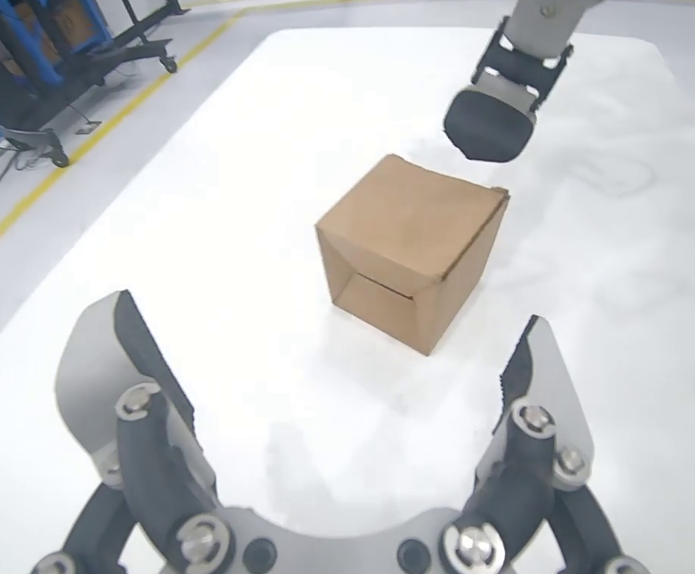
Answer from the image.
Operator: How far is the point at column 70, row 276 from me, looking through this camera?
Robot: Depth: 31.9 cm.
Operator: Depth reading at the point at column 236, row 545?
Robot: About 5.8 cm.
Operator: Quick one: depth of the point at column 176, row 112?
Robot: The camera is 187.3 cm from the point at column 176, row 112.
